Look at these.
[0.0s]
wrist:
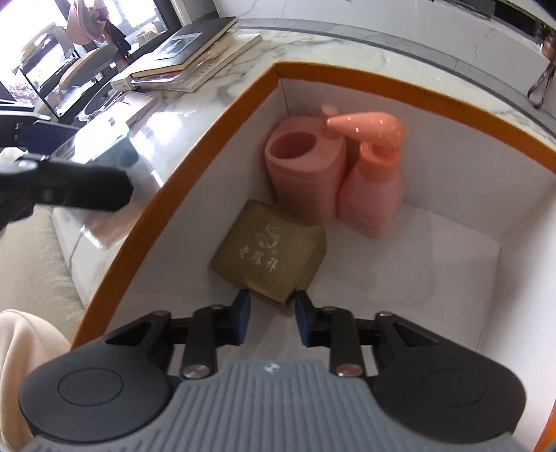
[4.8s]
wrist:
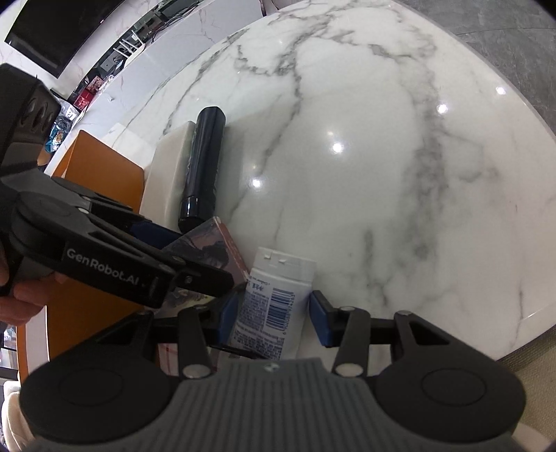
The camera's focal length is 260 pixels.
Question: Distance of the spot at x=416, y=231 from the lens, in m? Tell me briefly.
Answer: Estimated at 0.156 m.

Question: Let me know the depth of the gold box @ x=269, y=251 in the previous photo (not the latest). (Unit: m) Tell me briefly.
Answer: Somewhere near 0.163 m.

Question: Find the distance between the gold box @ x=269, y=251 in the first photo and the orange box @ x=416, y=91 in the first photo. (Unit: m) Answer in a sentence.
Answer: It's about 0.135 m.

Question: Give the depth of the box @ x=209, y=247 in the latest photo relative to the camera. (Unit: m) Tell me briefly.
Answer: Close to 0.189 m.

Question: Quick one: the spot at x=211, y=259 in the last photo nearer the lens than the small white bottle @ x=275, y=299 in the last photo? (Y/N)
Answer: N

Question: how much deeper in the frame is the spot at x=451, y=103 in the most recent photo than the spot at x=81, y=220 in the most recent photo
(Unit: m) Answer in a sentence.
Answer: My estimate is 0.066 m.

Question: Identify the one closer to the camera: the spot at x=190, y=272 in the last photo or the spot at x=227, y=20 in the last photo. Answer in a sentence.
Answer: The spot at x=190, y=272 in the last photo is closer.

